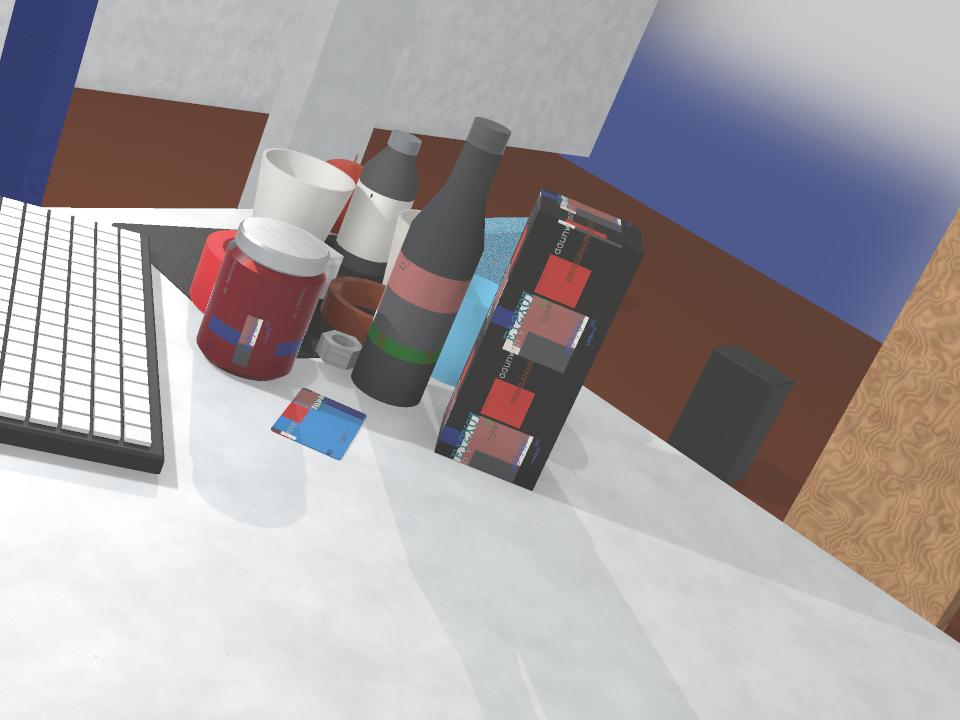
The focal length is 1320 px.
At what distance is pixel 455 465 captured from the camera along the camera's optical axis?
0.991 m

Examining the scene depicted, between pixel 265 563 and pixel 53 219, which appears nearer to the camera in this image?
pixel 265 563

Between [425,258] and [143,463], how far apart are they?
0.935 ft

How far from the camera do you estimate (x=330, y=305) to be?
1.135m

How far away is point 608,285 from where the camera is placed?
0.938m

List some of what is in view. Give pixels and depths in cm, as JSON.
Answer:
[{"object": "cup", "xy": [300, 195], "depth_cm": 117.9}, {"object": "nut", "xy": [338, 349], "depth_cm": 105.7}]

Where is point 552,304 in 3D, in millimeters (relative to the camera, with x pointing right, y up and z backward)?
(52, 40, -947)

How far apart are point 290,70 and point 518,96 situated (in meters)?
2.881

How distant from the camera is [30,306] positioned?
0.916 metres

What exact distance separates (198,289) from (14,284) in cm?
15.9

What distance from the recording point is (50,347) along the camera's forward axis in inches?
34.42

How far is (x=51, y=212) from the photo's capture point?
3.522ft

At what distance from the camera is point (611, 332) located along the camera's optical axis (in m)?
4.191

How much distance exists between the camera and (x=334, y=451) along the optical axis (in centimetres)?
93.5

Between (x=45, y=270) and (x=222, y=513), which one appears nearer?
(x=222, y=513)

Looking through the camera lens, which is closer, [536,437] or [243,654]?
[243,654]

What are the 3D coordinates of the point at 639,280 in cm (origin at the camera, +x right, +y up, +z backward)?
(58.8, 29.3, -485.4)

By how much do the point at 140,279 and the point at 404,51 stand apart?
4.355 meters
